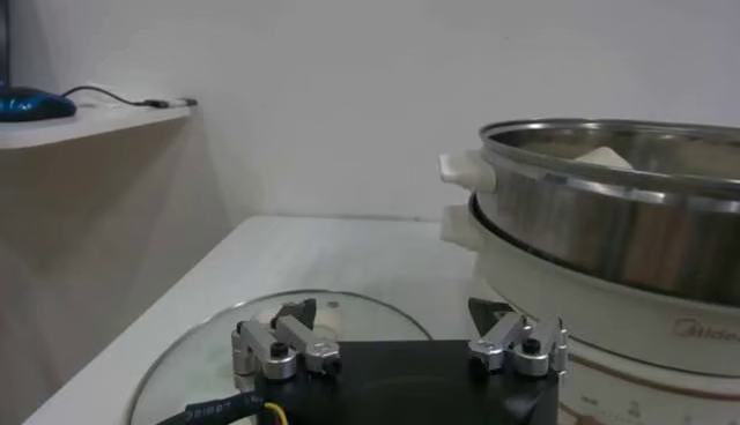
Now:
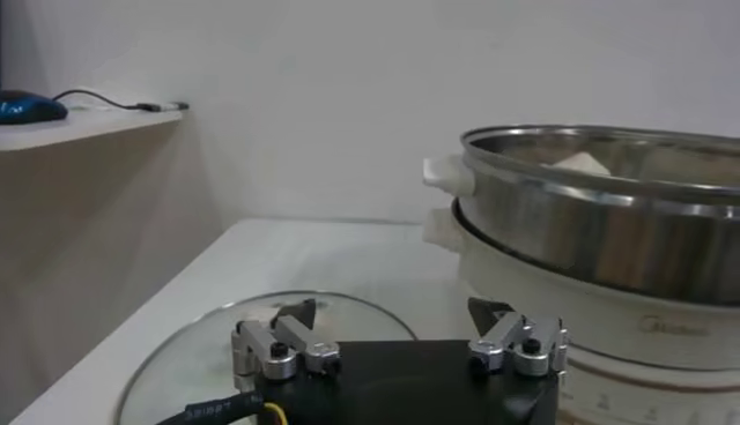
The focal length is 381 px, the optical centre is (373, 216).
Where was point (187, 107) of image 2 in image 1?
[196, 104]
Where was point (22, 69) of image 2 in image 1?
[31, 66]
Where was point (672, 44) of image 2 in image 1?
[694, 33]
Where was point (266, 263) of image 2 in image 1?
[276, 261]
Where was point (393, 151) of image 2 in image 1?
[404, 147]
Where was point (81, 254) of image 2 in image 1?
[91, 252]
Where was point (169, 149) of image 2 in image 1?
[177, 146]
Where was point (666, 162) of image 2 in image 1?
[691, 156]
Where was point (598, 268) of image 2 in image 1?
[626, 268]
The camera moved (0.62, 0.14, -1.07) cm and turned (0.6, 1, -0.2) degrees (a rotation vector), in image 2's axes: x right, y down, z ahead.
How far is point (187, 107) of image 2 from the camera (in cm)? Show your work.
Same point in image 1: (196, 104)
Lens distortion: small
Corrected for the turn = (196, 104) rotated by (-0.6, -1, 0.2) degrees = (189, 107)
Shift in x = 189 - 187 = 2 px, too small to triangulate
Estimated depth: about 69.9 cm
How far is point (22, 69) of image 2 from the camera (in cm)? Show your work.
Same point in image 1: (31, 66)
Lens distortion: small
Corrected for the turn = (31, 66) rotated by (-0.6, -1, 0.2) degrees = (21, 67)
Shift in y = 67 - 69 = -2 px, too small to triangulate
Estimated depth: about 69.9 cm
